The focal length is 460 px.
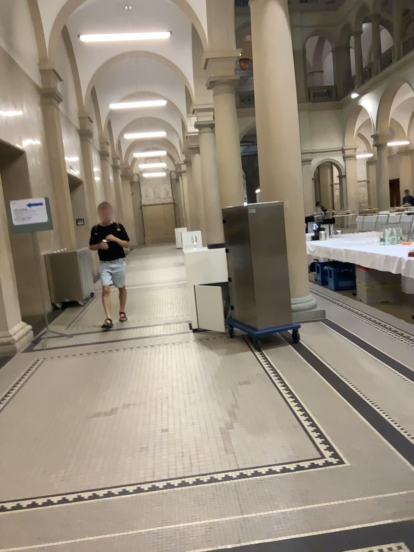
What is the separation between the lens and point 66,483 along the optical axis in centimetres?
255

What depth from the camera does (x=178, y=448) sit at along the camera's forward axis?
281cm

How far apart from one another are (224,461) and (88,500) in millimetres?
764

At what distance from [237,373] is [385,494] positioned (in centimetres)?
197

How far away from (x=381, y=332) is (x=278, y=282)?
1214mm

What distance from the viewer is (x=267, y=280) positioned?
4.74m

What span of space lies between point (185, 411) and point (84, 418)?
2.49ft

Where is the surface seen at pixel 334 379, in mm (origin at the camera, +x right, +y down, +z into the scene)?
(1024, 852, 3688)

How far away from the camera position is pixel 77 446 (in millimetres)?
2957

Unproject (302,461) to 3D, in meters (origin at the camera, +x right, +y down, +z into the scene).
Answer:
(0.53, 1.05, 2.55)

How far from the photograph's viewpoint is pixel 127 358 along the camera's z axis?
4.81 metres

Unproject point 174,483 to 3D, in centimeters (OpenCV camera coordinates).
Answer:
(-18, 112, 244)

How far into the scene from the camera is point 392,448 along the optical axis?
2596mm

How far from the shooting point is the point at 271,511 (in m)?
2.15

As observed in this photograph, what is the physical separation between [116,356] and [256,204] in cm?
219

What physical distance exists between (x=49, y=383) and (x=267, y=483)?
8.29 ft

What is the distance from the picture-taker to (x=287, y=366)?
411 centimetres

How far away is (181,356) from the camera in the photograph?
4.74 metres
